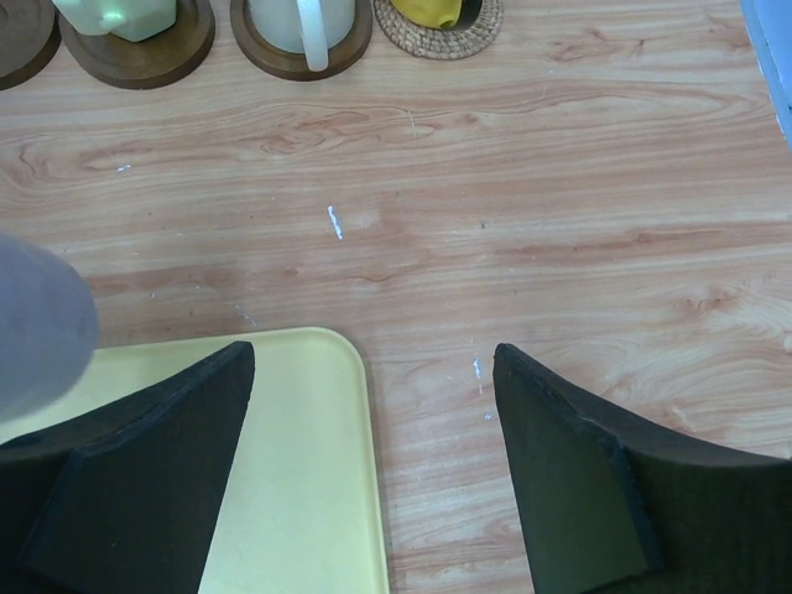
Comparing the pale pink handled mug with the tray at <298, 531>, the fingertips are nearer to the pale pink handled mug.
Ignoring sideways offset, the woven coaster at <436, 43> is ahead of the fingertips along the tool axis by 31.7 cm.
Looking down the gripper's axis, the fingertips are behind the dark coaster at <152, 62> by 27.5 cm.
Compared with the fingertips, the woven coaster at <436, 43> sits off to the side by 4.1 cm right.
